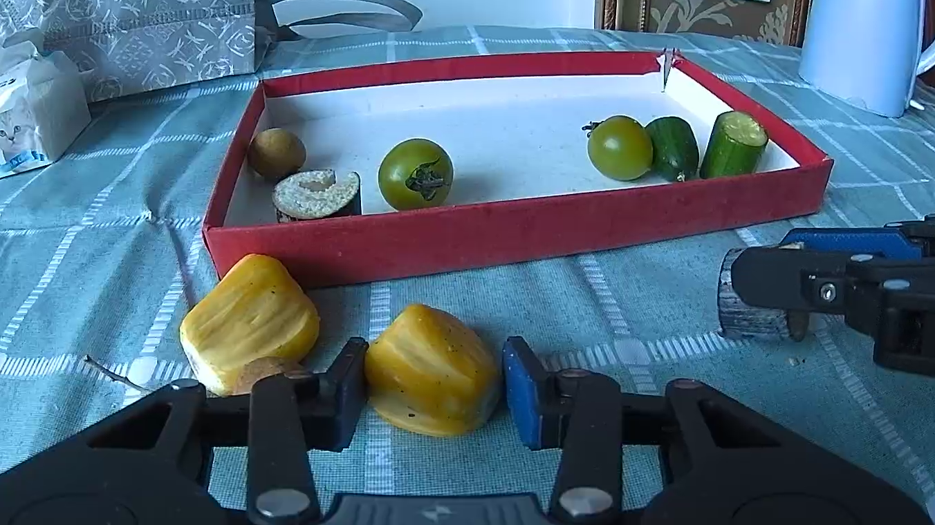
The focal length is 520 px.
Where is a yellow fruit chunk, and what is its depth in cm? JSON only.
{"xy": [431, 371], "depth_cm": 13.1}
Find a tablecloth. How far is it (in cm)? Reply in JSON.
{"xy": [649, 320], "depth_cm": 18.5}
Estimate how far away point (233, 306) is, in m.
0.16
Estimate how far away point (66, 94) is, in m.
0.34
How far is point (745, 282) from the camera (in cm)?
14.1
